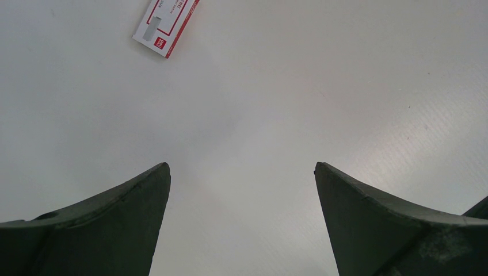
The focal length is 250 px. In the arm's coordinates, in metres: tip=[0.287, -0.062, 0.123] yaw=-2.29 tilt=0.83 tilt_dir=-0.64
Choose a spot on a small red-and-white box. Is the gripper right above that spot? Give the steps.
Small red-and-white box: pixel (168, 14)
Where the gripper would land: (253, 150)
Error right in the image: about -0.084 m
Error up in the image: about 0.139 m
Image right, in the arm's axes = (cos(yaw), sin(yaw)) = (cos(-2.29), sin(-2.29)) = (-0.659, -0.752)
Image up, in the arm's axes = (-sin(yaw), cos(yaw)) = (0.752, -0.659)
Move = error right * image right + error up * image up = -0.084 * (-0.659, -0.752) + 0.139 * (0.752, -0.659) = (0.160, -0.028) m
Goal = tip + move = (0.287, -0.062) + (0.160, -0.028) = (0.447, -0.090) m
Length of the move = sqrt(0.160^2 + (-0.028)^2) = 0.162 m
Lined up (within 0.02 m)? 0.162 >= 0.02, so no
